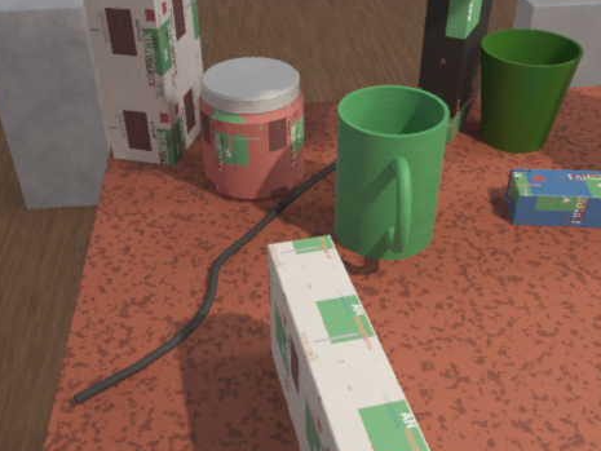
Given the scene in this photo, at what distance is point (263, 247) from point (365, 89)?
144mm

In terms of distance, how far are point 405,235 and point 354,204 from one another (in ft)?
0.183

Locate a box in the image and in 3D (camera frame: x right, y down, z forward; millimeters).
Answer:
[146,53], at (-129, -144, 578)

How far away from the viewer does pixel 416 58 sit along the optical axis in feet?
9.087

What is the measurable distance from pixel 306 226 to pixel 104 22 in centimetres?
23.8

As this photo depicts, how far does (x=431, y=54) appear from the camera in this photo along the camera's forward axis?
62.8 centimetres

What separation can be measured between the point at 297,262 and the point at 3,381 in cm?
127.5

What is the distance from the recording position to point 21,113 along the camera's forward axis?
5.822 feet

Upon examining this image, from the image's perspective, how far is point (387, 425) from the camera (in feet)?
0.980

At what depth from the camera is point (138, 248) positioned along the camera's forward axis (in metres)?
0.543

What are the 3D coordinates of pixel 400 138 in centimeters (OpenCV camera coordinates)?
(6.7, -5.8, 46.8)

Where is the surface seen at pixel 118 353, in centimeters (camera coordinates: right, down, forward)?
(-12.0, 8.4, 45.4)

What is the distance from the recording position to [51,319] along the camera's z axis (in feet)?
5.248

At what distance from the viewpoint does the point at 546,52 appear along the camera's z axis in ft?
2.156

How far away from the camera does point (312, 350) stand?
333 mm

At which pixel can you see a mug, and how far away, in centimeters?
(380, 166), 48.2 centimeters
